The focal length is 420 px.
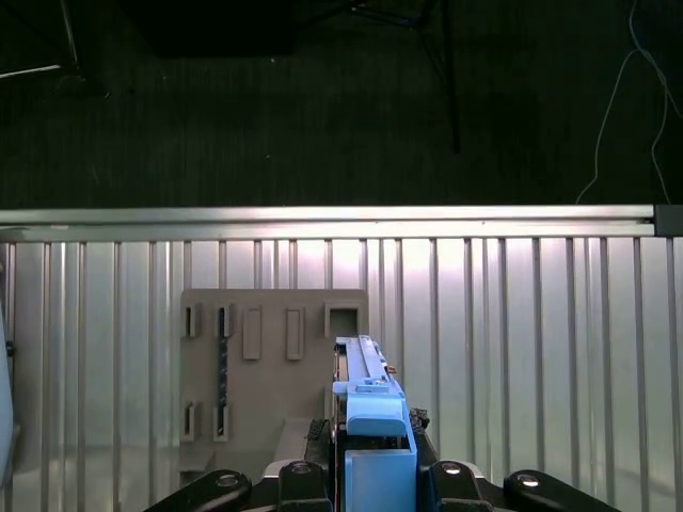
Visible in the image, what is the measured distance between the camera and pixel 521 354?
1.568 feet

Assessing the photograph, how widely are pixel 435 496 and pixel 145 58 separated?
1498mm

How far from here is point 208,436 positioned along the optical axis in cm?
45.7

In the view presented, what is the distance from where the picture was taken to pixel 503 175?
50.90 inches

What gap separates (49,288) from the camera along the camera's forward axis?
47.2 centimetres

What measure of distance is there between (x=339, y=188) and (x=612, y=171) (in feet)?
2.803

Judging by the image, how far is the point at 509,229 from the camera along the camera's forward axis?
0.481 metres

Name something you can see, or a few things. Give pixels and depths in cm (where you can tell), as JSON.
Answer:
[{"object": "disk", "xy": [363, 373]}, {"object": "grey fixture plate", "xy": [257, 362], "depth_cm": 46.1}, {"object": "slatted metal table", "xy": [534, 351], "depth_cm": 47.8}]

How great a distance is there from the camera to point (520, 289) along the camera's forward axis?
480mm

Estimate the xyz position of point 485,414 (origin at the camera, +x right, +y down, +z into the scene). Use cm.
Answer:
(16.2, 17.4, 47.5)

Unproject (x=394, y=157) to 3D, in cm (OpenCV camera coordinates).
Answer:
(16.0, -31.5, 128.4)

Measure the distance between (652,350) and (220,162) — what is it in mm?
1149

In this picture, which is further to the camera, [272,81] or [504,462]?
[272,81]

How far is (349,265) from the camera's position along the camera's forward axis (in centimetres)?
47.8

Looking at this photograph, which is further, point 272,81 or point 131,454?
point 272,81

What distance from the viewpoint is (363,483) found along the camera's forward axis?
119mm

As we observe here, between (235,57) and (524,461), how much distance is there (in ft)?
4.241
